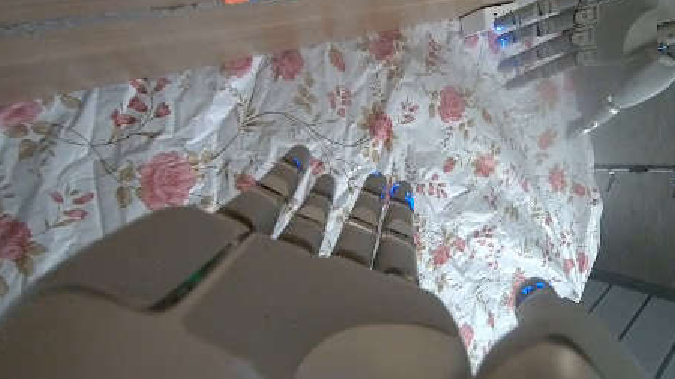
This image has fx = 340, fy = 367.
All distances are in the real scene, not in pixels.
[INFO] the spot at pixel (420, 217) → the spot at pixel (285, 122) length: 0.345 metres
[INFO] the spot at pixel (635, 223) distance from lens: 1.734 metres
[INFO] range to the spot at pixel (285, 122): 0.620 metres
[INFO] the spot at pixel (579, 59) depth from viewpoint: 0.355 metres
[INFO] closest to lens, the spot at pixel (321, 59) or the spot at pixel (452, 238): the spot at pixel (321, 59)
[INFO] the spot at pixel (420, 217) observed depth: 0.731 metres
